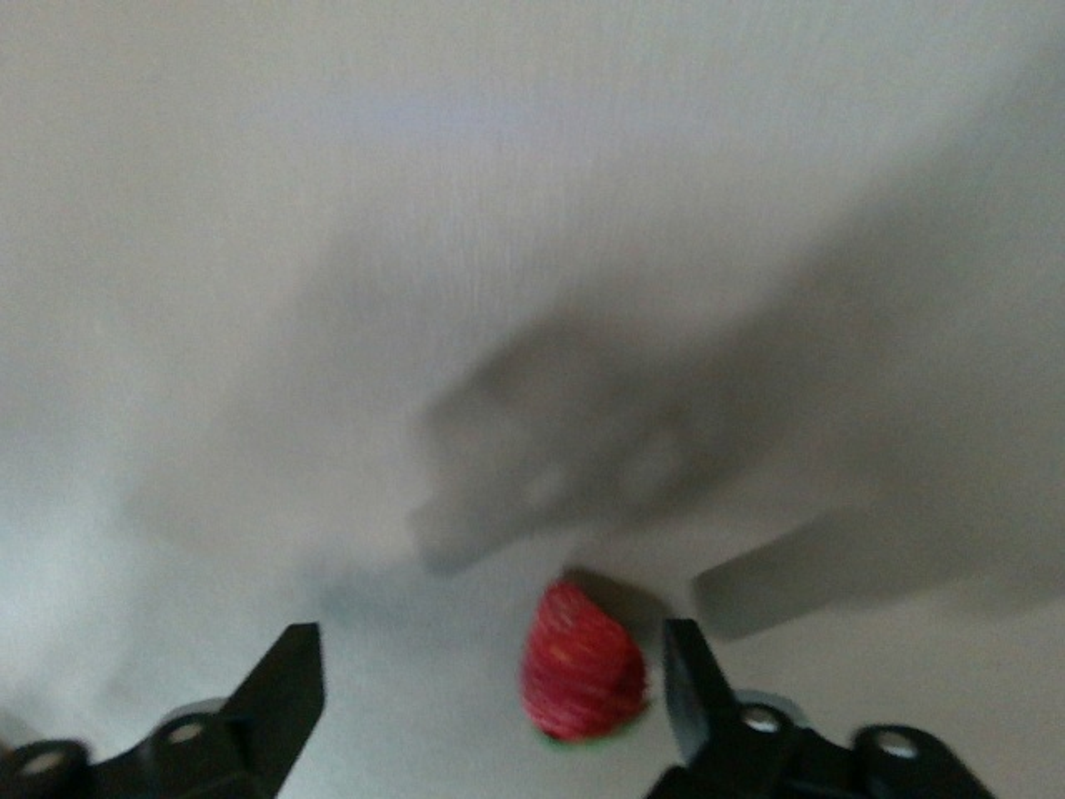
### Hey, how wide's the strawberry?
3.2 cm.

